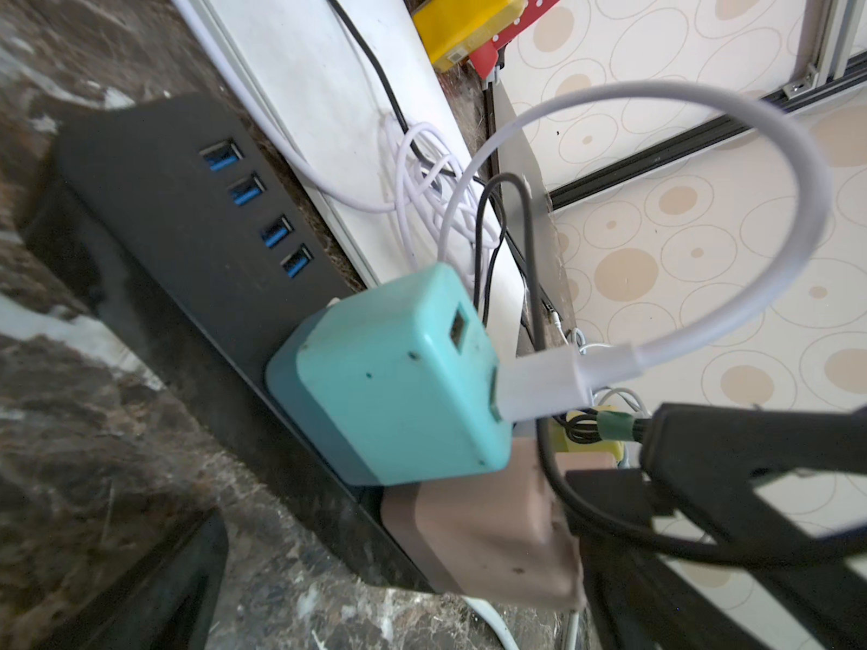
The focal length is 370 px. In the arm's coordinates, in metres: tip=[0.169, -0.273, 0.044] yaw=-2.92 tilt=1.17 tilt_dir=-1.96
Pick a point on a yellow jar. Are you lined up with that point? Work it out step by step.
Yellow jar: pixel (471, 22)
Spot straight below the gripper: (311, 523)
Gap right in the picture ≈ 0.102 m
Gap up in the picture ≈ 0.334 m
Picture right, in the arm's axes = (cos(yaw), sin(yaw)) = (cos(-2.92), sin(-2.92)) = (-0.976, -0.220)
Picture up, in the arm's axes = (-sin(yaw), cos(yaw)) = (0.220, -0.976)
Move = gap right × picture right + gap up × picture up = 0.102 × (-0.976, -0.220) + 0.334 × (0.220, -0.976) = (-0.026, -0.348) m
Target = tip + move = (0.169, -0.273) + (-0.026, -0.348) = (0.143, -0.621) m
Distance to move = √((-0.026)² + (-0.348)²) = 0.349 m
Lined up (within 0.02 m)? 0.349 ≥ 0.02, so no
